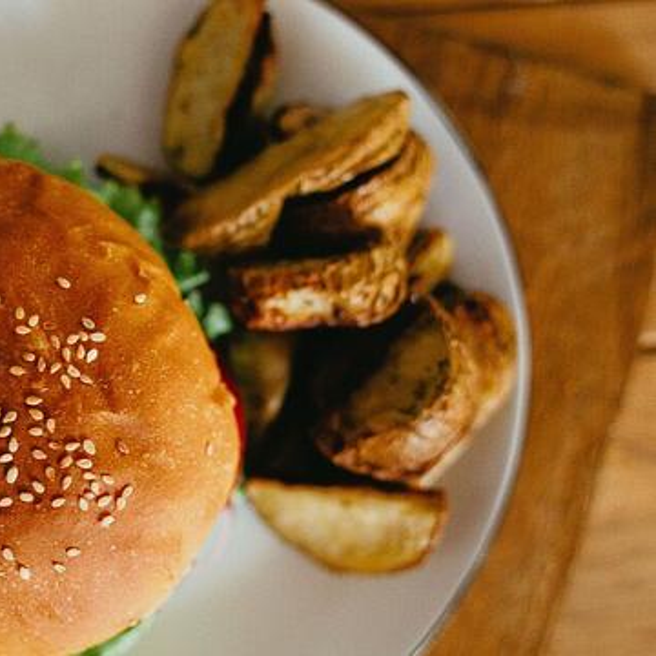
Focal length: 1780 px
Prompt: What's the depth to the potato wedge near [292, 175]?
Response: It's about 44.7 cm away.

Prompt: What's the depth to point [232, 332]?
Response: It's about 48.4 cm away.

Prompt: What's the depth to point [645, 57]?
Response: It's about 51.9 cm away.

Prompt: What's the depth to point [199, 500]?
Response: It's about 43.0 cm away.

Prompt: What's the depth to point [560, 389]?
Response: It's about 51.1 cm away.

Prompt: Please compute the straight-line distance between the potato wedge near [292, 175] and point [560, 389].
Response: approx 11.8 cm

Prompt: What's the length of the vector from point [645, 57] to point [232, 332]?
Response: Estimated: 15.0 cm.

